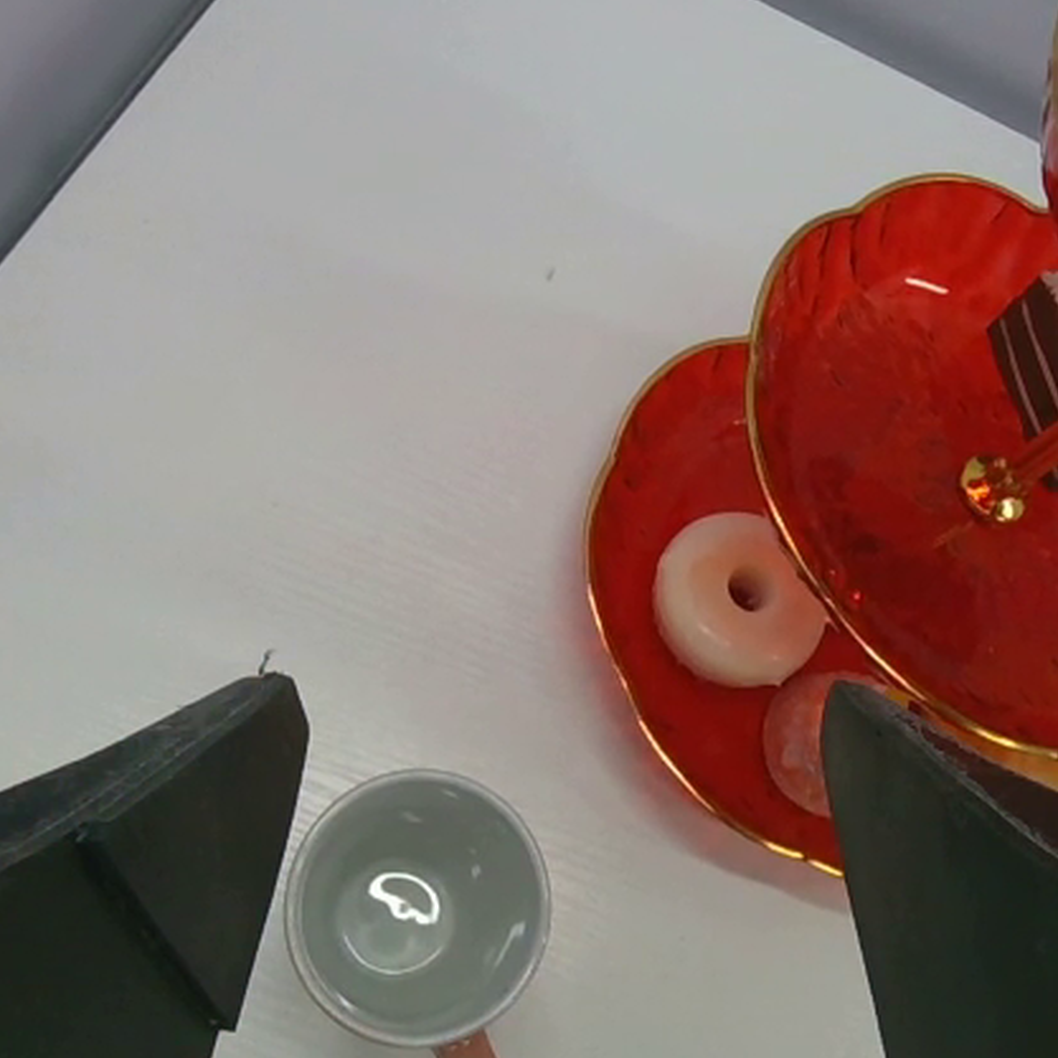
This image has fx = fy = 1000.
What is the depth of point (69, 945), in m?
0.083
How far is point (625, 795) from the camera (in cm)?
37.3
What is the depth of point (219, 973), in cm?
11.6
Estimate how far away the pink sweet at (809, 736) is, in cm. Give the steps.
Actual size ≈ 5.1 cm
Opposite edges: (784, 795), (837, 674)
Apparent size = √((837 − 784)² + (795 − 674)²) = 132 px
Depth = focal length × actual size ÷ apparent size = 1000 × 5.1 ÷ 132 = 38.6 cm
